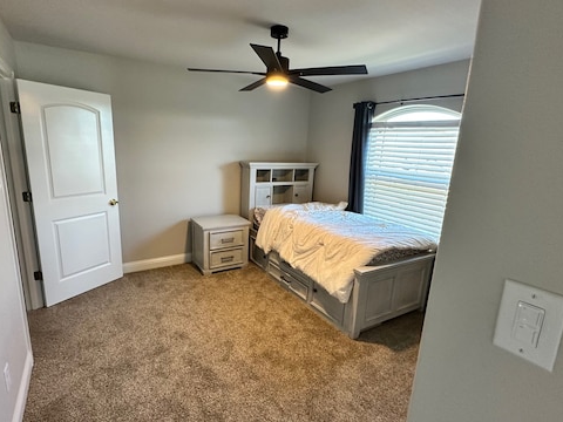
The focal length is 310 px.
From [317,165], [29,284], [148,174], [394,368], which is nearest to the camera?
[394,368]

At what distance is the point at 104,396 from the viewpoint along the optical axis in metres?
1.82

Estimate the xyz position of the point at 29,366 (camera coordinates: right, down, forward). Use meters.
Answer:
(-1.65, 1.02, 1.94)

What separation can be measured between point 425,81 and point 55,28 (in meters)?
3.26

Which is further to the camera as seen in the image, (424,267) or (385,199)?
(385,199)

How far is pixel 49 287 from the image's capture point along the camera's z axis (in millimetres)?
2692

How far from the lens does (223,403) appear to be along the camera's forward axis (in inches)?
72.1

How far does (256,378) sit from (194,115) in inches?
112

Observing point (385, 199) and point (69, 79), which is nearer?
point (69, 79)

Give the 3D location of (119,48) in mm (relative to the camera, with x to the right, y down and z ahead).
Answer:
(-1480, -1473, 2727)

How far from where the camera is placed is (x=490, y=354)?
0.65 meters

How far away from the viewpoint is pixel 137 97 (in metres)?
3.21

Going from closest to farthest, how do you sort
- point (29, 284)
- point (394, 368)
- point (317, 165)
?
point (394, 368) < point (29, 284) < point (317, 165)

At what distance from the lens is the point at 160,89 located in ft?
10.9

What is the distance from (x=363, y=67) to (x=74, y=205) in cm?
274

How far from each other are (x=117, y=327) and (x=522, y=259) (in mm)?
2751

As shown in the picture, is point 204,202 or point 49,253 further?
point 204,202

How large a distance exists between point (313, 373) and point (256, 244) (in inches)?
72.3

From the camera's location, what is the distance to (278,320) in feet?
8.93

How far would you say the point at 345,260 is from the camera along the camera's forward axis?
2550 millimetres

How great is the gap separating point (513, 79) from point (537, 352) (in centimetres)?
49

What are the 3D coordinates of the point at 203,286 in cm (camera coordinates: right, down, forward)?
(-84, 81, 326)

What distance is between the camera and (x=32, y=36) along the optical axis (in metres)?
2.41
